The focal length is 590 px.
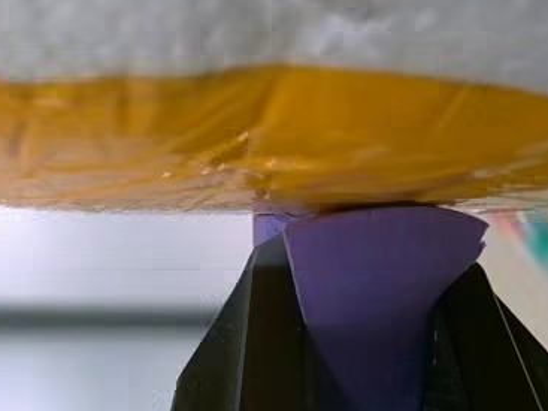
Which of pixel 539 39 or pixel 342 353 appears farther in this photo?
pixel 342 353

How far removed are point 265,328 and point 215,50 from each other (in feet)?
0.10

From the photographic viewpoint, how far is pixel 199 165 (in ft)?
0.20

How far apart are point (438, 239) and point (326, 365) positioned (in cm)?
2.0

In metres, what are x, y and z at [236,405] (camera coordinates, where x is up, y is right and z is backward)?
(-0.021, -0.004, -0.061)

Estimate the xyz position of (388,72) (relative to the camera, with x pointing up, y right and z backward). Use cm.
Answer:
(1.2, 1.0, -5.1)

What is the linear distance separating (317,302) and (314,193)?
0.046 feet

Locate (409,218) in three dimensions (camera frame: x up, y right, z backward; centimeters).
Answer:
(-0.2, 1.5, -6.6)

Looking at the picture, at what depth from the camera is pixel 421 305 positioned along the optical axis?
0.07 m

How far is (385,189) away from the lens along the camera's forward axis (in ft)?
0.20

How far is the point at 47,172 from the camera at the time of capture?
6.7 centimetres

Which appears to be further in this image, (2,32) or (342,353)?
(342,353)

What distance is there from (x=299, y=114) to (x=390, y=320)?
2.9 centimetres

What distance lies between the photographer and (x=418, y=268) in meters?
0.07

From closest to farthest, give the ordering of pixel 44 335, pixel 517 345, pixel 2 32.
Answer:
pixel 2 32, pixel 517 345, pixel 44 335

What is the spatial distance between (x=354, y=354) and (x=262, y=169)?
0.087 ft

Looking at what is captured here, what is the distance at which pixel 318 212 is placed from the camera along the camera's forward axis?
0.241 ft

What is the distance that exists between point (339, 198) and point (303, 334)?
1.6 cm

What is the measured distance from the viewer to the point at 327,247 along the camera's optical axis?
0.07 m

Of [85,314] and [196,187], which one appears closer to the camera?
[196,187]

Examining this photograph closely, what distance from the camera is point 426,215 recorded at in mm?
66

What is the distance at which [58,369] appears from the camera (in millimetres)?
776

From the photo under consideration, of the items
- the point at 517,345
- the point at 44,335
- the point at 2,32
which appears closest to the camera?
the point at 2,32
